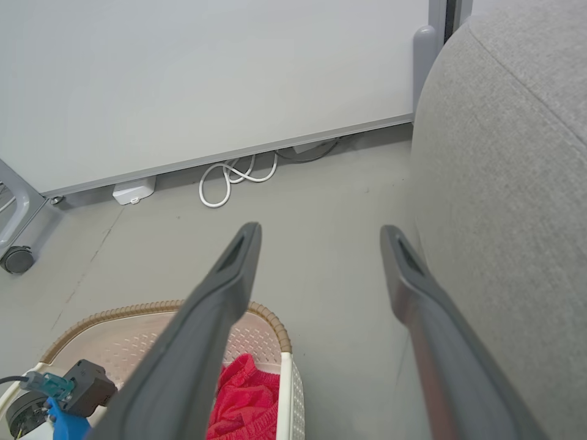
Depth of the surface at (70, 160) from the viewer? [centimetres]
70.9 cm
Calculate the distance from the surface at (234, 84) to the surface at (340, 388). [centimetres]
53.8 cm
Which is the more distant of the surface at (518, 343) and the surface at (340, 388)?
The surface at (340, 388)
how far away is the surface at (85, 58) from the surface at (468, 305)
[centimetres]
68.8 cm
What is the true 3D distance from the surface at (70, 160) to the surface at (518, 343)? [centimetres]
86.4 cm
